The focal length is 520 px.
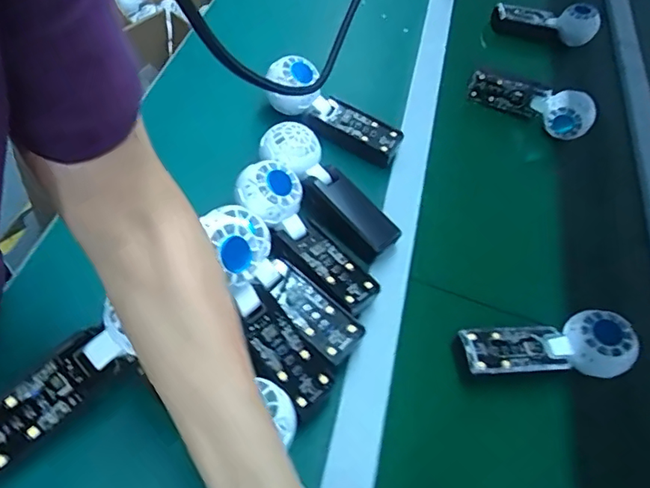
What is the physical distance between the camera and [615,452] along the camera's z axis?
0.528m

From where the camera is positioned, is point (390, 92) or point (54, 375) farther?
point (390, 92)

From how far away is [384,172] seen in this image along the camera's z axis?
1.989 feet

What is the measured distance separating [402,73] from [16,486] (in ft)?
2.158

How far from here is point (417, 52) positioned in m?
0.781

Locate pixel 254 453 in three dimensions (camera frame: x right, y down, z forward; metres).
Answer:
(-0.038, 0.113, 0.280)

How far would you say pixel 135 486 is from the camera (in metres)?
0.411

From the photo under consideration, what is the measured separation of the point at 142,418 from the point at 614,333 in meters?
0.424

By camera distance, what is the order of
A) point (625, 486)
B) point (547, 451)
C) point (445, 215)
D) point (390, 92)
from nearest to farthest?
point (547, 451) → point (625, 486) → point (390, 92) → point (445, 215)

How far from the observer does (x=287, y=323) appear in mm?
422

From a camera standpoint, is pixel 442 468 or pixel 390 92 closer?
pixel 442 468

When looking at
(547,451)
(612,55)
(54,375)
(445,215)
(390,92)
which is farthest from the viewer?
(612,55)

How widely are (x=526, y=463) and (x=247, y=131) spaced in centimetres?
45.8

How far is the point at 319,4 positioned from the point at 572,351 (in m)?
0.651

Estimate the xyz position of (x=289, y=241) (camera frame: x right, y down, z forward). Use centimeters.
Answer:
(-3.4, -0.2, 48.8)

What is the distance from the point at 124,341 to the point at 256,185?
185 millimetres

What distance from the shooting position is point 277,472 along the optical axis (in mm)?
281

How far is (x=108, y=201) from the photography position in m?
0.281

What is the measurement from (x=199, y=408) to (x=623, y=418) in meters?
0.462

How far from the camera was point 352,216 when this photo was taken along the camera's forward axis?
51.7 cm

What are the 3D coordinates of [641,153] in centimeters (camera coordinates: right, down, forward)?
(49.7, -14.2, 82.9)

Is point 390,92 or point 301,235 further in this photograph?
point 390,92

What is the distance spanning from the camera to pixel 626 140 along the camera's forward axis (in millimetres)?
826
